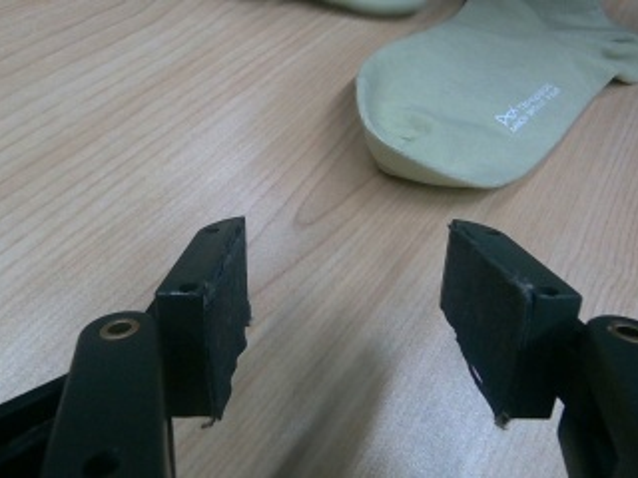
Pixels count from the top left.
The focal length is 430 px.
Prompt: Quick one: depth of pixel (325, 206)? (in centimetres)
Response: About 14.6 centimetres from the camera.

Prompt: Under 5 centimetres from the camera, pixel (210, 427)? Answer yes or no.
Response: no

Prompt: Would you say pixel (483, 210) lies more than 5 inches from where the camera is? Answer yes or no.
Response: yes

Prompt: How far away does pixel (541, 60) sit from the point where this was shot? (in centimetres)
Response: 20.4 centimetres from the camera.

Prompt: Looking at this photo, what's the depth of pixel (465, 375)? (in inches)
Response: Pixel (465, 375) sits about 4.8 inches away.

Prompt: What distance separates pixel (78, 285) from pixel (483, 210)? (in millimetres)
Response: Roughly 134 millimetres.

